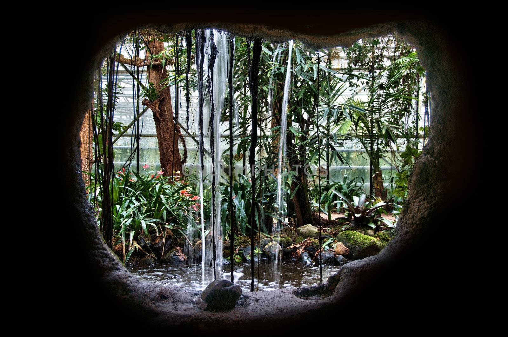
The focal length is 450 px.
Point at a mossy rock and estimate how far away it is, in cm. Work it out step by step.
Position in the image: (359, 244)
Opposite edges: (337, 237), (380, 250)
Size in pixels = sqrt((380 - 337)**2 + (250 - 237)**2) = 45 px
True size ~ 39.2 cm
Distance = focal length * true size / size in pixels = 450 * 39.2 / 45 = 392.0 cm
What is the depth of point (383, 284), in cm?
155.7
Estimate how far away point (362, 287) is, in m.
1.582
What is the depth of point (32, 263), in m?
1.420
